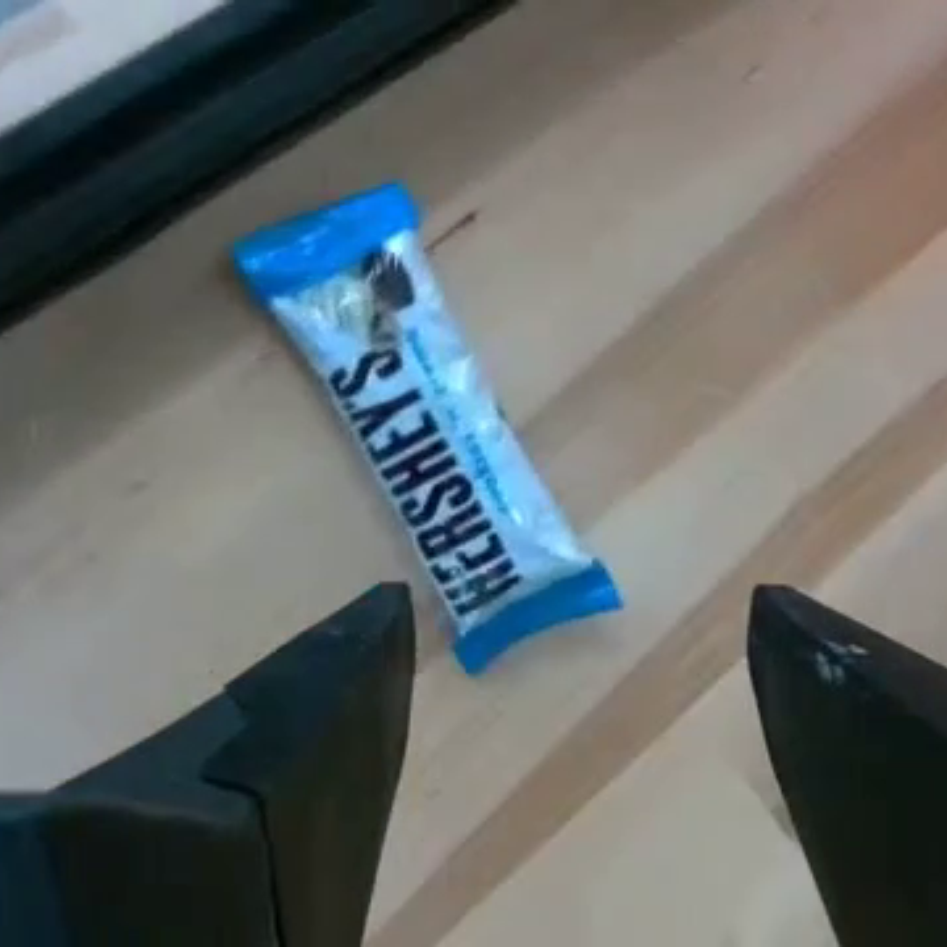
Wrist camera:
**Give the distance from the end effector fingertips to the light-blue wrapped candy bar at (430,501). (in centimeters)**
5.4cm.

